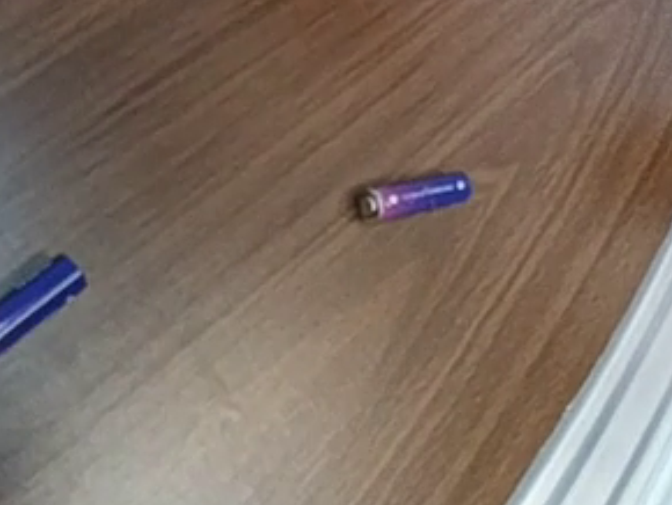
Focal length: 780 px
> Camera distance of point (480, 119)?
10.9 in
> Which one's nearer, point (207, 66) or point (82, 413)?
point (82, 413)
> What's the depth of point (554, 313) in this frame?
11.3 in
> Which is closer to where the photo was taken from, point (144, 5) or point (550, 33)?
point (144, 5)
> Give the depth of point (358, 394) relative to the camera.
8.8 in
> Taking depth into account, what's the distance between point (207, 66) and point (144, 5)?
1.0 in
